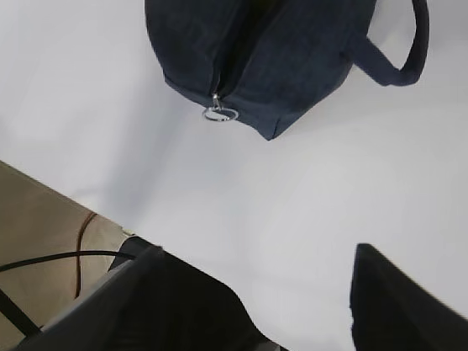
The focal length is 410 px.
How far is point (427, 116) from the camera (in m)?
0.398
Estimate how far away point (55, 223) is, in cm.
149.9
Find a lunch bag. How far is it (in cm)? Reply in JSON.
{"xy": [301, 50], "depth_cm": 24.0}
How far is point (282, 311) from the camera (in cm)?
40.9
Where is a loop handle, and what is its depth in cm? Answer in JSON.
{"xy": [414, 50], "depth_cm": 32.8}
